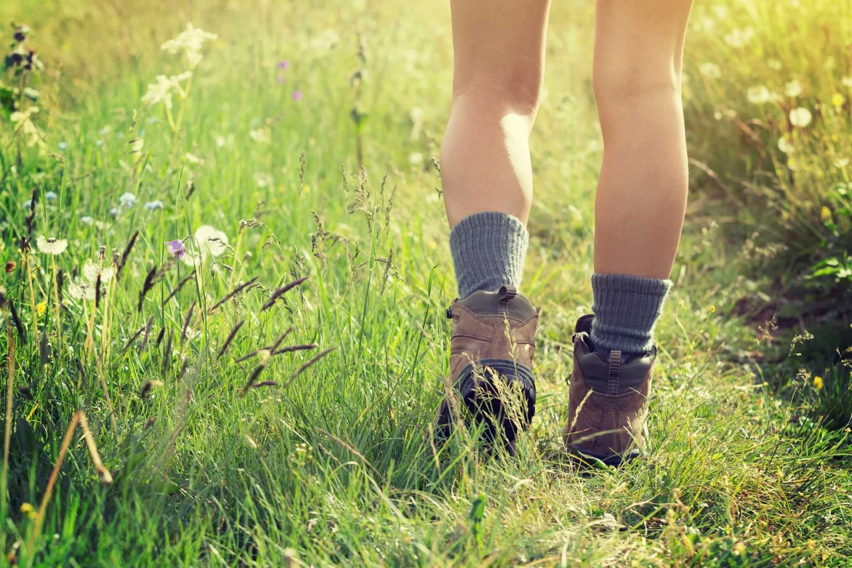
How far would I have to move to get from the hiking boot at x=492, y=364 to the gray sock at x=488, y=252 in a straight line? ~12 centimeters.
Could you tell me whether the hiking boot at x=492, y=364 would fit into a gap 11 centimeters wide? Answer yes or no. Yes.
For this image, determine the depth of the hiking boot at x=492, y=364. ~125 centimeters.
